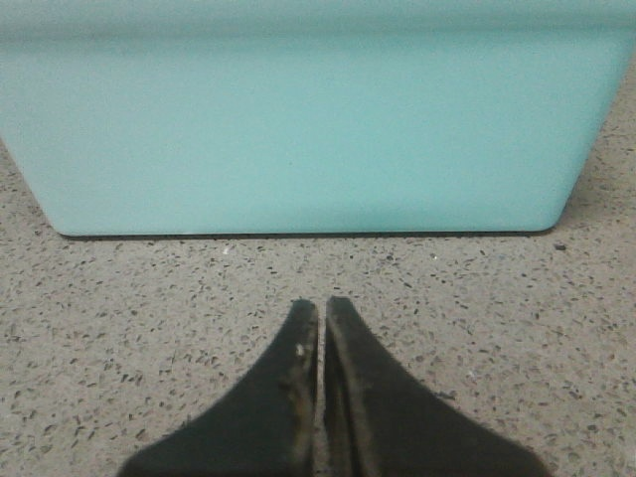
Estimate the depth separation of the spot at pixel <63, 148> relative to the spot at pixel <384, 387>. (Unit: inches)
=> 4.3 inches
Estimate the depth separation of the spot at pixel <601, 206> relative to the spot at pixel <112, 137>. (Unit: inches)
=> 1.9 inches
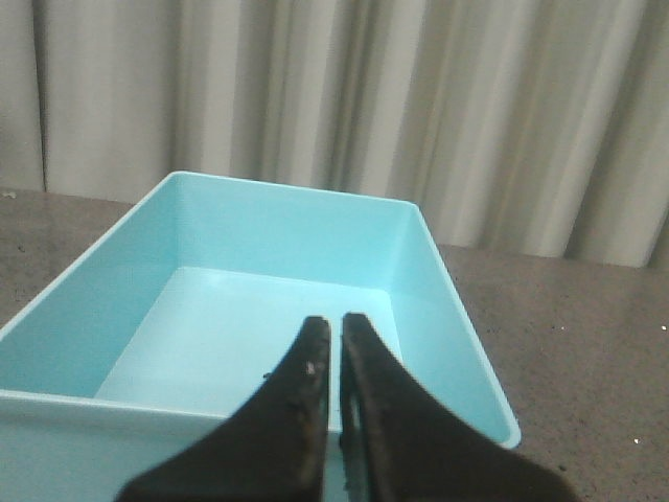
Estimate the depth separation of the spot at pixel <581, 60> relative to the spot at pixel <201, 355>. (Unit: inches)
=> 9.1 inches
